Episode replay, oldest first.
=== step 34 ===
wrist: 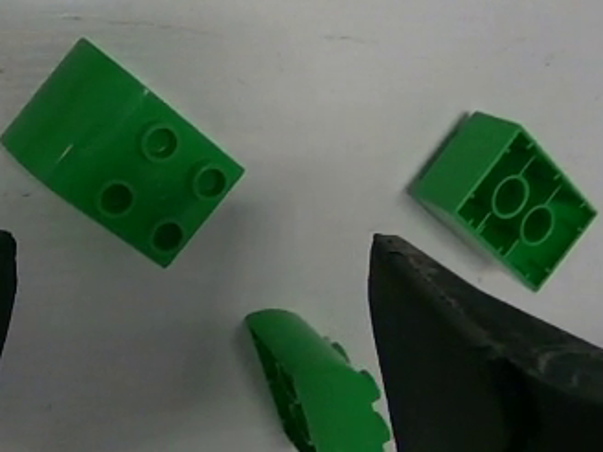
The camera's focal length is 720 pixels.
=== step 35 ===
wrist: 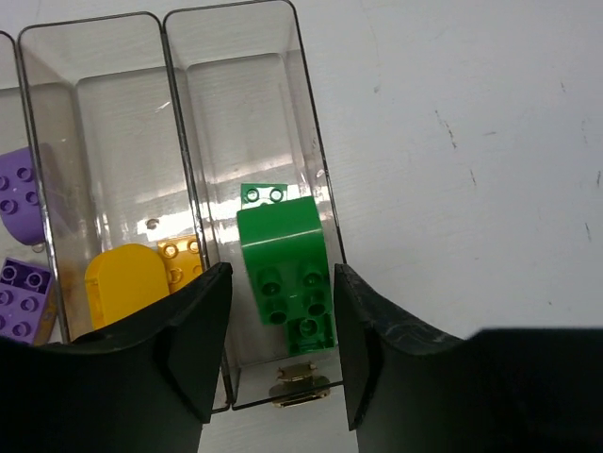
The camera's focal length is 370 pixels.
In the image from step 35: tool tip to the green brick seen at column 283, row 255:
0.3 inches.
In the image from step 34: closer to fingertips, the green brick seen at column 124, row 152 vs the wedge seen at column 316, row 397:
The green brick.
